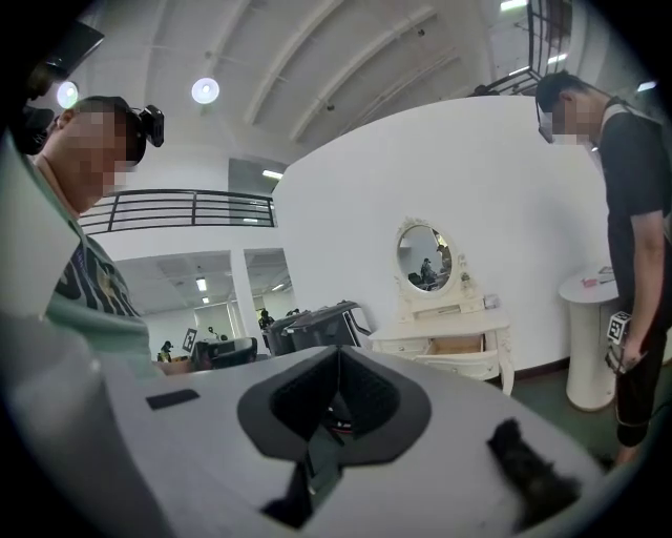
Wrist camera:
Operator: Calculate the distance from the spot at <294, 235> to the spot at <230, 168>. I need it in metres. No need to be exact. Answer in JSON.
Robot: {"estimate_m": 3.02}
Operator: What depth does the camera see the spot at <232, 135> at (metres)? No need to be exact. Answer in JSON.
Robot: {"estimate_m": 3.06}
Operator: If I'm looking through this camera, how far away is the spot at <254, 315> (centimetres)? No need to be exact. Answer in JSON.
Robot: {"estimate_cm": 231}
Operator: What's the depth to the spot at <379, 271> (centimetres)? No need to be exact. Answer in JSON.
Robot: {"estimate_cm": 156}
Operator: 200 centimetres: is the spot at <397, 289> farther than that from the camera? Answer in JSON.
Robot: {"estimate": false}
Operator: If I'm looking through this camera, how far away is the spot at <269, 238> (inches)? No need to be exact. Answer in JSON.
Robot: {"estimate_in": 115}
